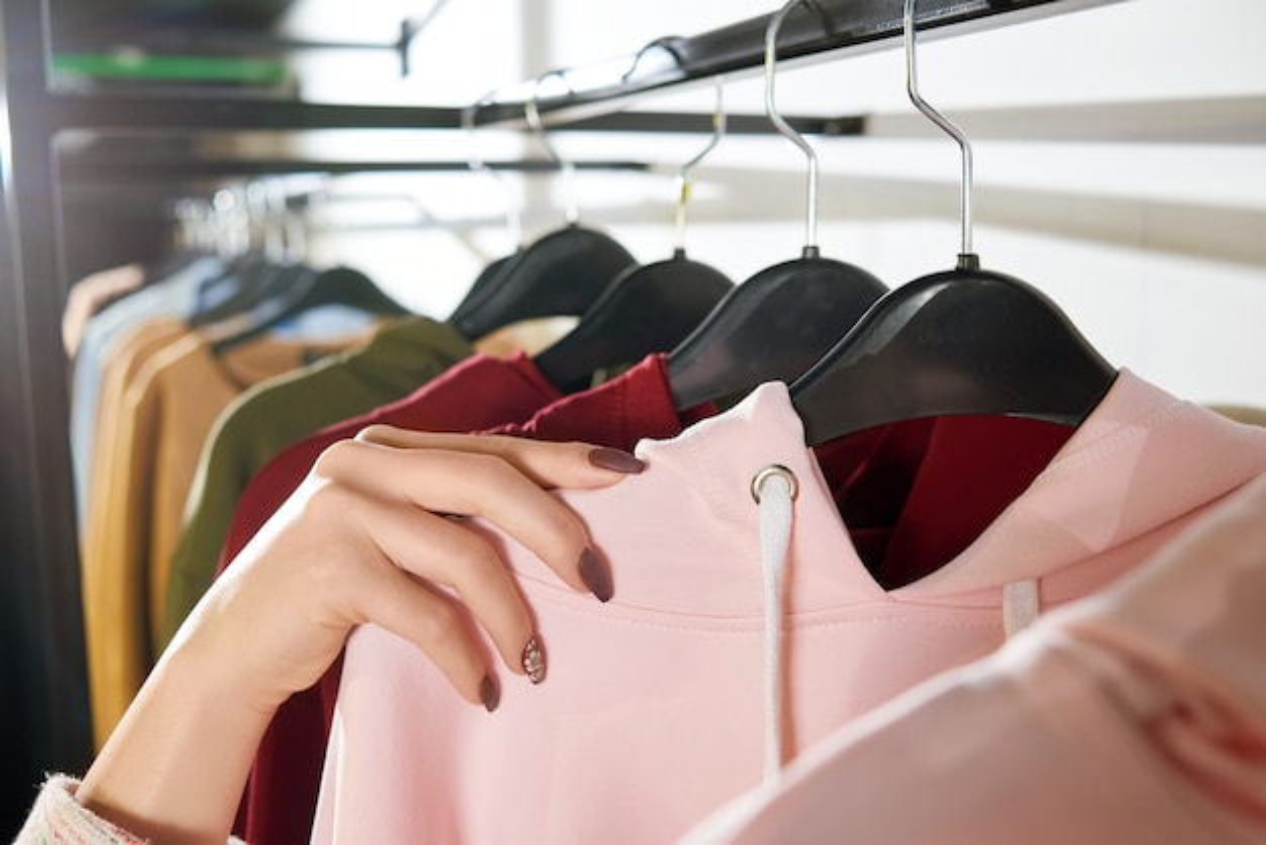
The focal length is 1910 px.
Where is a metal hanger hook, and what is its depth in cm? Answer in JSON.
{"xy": [696, 160], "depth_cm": 95.8}
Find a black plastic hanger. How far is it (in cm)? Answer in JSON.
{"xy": [644, 300], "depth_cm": 93.5}
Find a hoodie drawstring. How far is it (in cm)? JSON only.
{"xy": [773, 573], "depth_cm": 70.9}
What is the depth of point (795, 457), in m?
0.718
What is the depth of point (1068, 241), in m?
0.942
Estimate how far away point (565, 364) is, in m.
0.952
